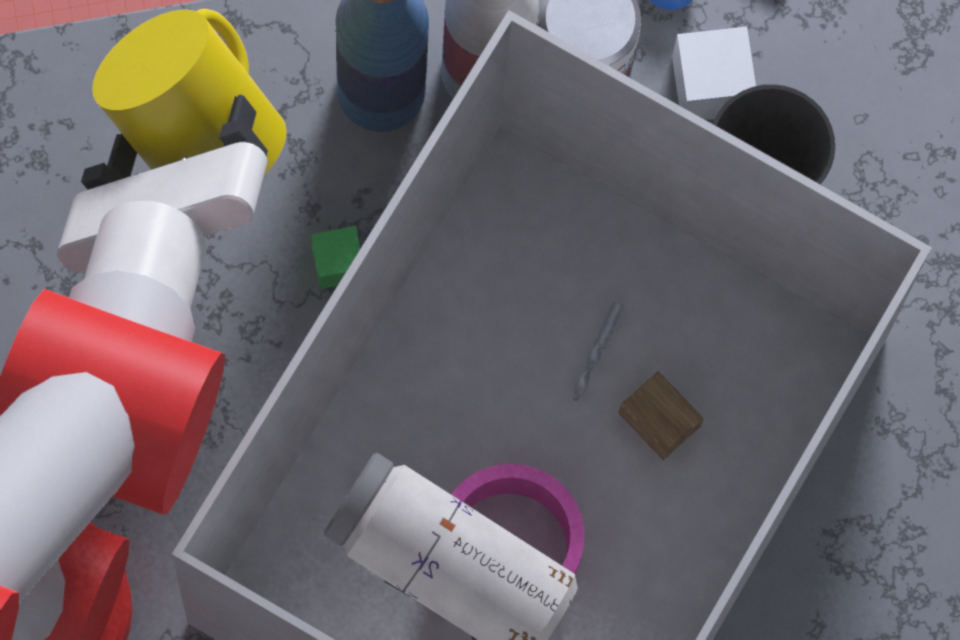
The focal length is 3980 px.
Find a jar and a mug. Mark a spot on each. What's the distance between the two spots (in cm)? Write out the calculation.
Jar: at (449, 556), depth ≈ 242.3 cm
Mug: at (181, 88), depth ≈ 246.2 cm
Difference in the image plane ≈ 33.2 cm
Depth difference = 246.2 − 242.3 = 3.9 cm
Distance = √(difference in the image plane² + depth difference²) = √(33.2² + 3.9²) = 33.4 cm
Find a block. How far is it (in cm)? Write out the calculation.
Pixel: (660, 415)
Opposite edges: (637, 390), (684, 440)
Size in the image = √((684 − 637)² + (440 − 390)²) = 69 px
Physical size ≈ 4.5 cm
Distance from the camera = focal length × physical size / size in the image = 3980 × 4.5 / 69 = 259.6 cm
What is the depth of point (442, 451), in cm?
261.6
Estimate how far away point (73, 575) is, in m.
2.45
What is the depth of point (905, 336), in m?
2.65
